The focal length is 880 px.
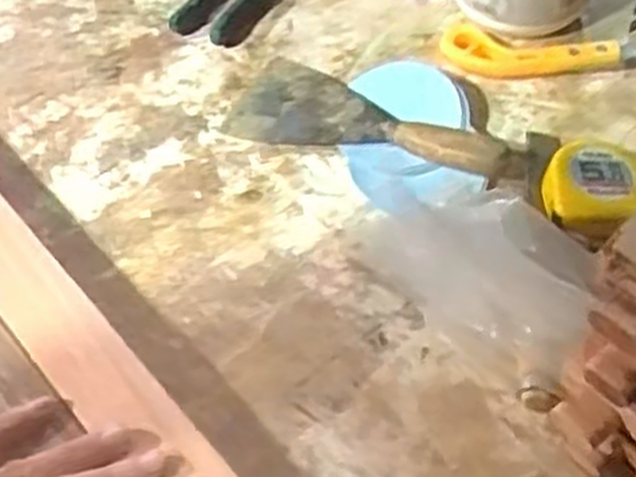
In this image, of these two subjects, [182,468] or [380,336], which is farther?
[380,336]

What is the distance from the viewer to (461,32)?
0.677 m

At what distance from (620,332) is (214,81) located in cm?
43.8

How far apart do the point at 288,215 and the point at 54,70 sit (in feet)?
0.768

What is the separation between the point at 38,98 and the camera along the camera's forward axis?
669 millimetres

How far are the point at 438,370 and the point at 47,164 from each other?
12.36 inches

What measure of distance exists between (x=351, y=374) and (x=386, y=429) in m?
0.041

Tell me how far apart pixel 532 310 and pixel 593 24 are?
0.311m

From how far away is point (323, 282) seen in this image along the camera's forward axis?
0.558 m

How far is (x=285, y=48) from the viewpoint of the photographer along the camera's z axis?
0.690 metres

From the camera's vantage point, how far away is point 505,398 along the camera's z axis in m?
0.501

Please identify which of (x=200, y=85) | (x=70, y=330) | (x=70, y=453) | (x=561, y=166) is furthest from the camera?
(x=200, y=85)

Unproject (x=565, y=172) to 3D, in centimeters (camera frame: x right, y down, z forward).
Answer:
(16.2, -4.3, 56.9)

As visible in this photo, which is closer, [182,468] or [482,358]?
[182,468]

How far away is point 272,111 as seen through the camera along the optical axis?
64.5cm

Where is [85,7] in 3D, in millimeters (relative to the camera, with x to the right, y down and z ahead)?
(-192, -191, 731)

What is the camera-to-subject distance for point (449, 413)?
1.646 feet

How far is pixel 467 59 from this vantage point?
66.4cm

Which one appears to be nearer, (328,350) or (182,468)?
(182,468)

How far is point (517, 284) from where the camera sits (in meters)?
0.491

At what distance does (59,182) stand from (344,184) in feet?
0.653

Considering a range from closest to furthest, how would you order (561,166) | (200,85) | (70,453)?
(70,453) < (561,166) < (200,85)

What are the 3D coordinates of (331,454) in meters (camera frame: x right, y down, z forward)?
(0.007, 0.120, 0.489)
